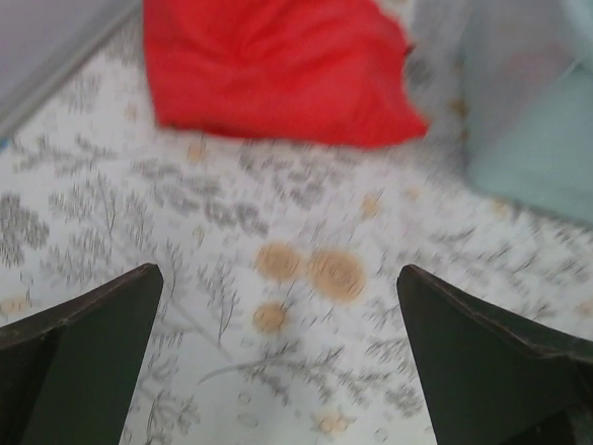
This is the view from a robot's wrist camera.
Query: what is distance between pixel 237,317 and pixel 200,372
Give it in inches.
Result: 1.5 inches.
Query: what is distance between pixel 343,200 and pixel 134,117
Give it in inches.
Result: 6.9 inches.
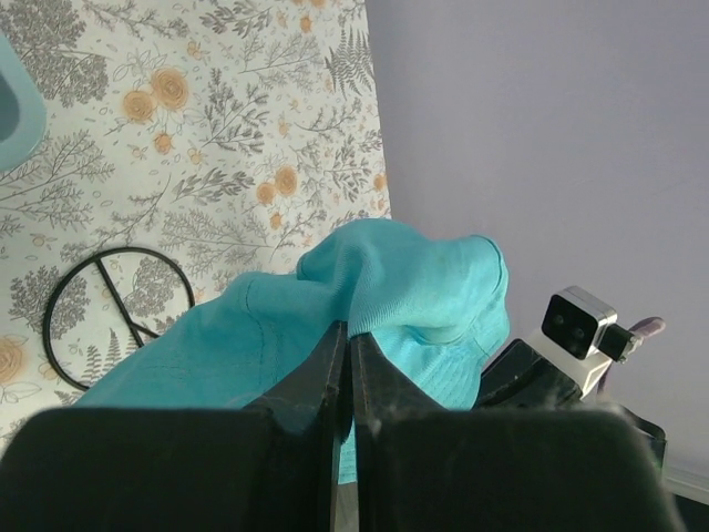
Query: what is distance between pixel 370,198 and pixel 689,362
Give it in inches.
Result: 22.4 inches.
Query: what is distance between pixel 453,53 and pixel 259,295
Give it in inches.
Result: 26.1 inches.
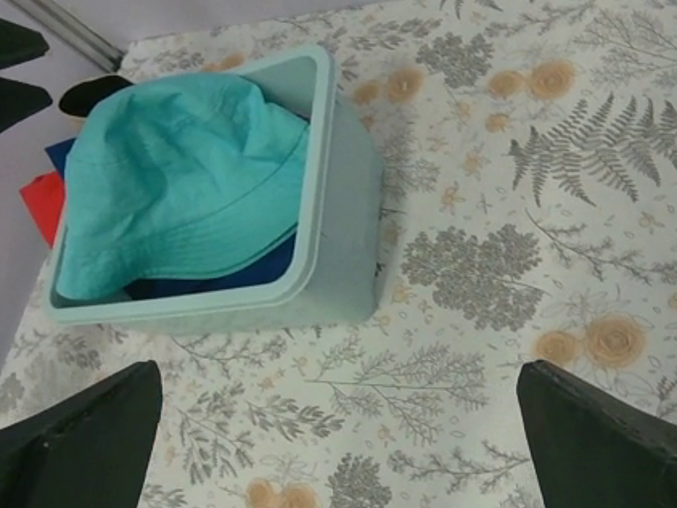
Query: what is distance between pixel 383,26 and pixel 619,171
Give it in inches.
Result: 12.3 inches.
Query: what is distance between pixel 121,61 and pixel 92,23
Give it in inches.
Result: 3.0 inches.
